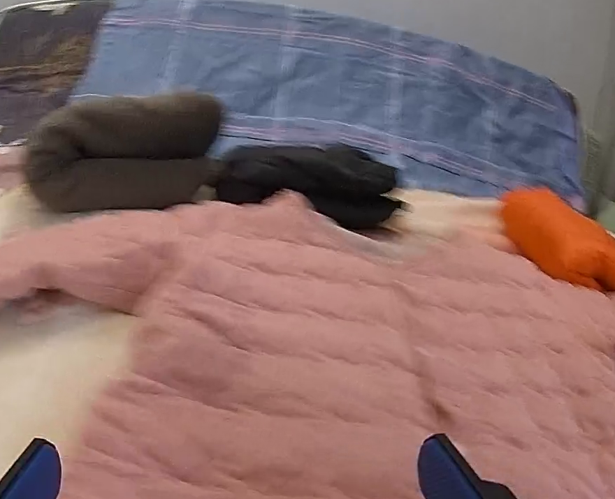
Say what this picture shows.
A pink quilted jacket lies spread out in front of several bundled fabric items and a blue striped cloth.
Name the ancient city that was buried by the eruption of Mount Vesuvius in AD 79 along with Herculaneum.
Pompeii was buried by that eruption.
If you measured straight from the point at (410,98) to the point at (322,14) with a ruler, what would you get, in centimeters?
35.7 centimetres
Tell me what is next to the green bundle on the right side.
The bundle on the right is orange, not green, and it sits beside the pink quilted garment.
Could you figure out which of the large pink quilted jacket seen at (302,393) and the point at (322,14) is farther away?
the point at (322,14)
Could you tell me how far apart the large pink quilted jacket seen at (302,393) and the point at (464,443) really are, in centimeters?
10.7 centimetres
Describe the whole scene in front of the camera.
A pink quilted garment is spread out across a pale surface, with folded or bundled dark grey, black and orange items behind it. A blue cloth with pale stripes hangs along the back, in front of a grey wall. Two dark blue gripper tips show at the bottom edge.
